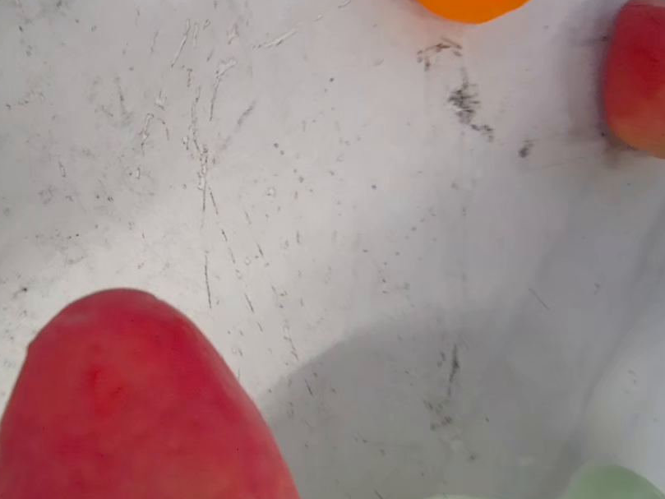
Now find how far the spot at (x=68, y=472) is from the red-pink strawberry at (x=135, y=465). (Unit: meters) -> Close to 0.009 m.
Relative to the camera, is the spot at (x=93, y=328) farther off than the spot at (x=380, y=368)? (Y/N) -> N
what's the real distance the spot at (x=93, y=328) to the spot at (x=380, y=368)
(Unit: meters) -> Just about 0.183 m.
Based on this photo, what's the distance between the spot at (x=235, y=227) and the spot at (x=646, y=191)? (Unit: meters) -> Looks like 0.205 m.
